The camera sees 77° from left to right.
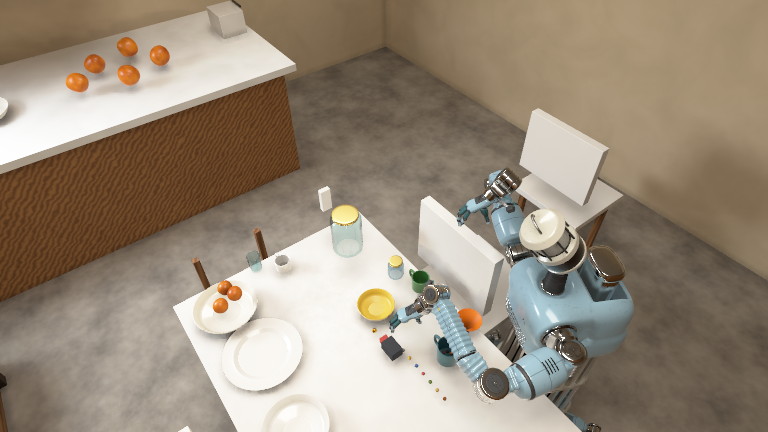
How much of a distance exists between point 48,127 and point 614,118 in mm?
3553

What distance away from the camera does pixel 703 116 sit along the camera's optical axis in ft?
9.53

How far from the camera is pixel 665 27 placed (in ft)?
9.39

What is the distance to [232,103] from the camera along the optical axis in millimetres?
3142

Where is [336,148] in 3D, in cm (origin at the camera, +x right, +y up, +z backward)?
(-39.2, 55.8, -401.0)

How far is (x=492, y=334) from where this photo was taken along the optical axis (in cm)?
249.0

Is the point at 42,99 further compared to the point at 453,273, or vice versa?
the point at 42,99

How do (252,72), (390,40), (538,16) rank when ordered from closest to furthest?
(252,72) → (538,16) → (390,40)

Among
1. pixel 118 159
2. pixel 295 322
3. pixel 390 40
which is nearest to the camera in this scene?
pixel 295 322

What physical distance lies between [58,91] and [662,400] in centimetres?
385.3

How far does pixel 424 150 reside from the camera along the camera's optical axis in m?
3.98

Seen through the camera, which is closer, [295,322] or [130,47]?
[295,322]

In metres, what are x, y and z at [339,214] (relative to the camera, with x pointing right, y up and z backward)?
(-0.194, 0.007, -2.112)

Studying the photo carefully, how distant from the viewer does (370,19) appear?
16.236 ft

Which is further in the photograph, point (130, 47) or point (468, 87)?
point (468, 87)

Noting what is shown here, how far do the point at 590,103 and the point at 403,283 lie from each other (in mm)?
2259

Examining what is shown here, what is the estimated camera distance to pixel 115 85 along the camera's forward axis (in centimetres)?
301.1

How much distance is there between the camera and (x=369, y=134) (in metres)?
4.14

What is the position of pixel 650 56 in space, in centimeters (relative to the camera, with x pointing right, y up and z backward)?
(165.0, 98.8, -300.6)

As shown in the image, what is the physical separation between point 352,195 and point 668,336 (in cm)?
220.0

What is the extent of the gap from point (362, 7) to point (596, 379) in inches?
154.37

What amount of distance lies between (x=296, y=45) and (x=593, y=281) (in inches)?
151.17

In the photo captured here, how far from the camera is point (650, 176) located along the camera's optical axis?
3.37m
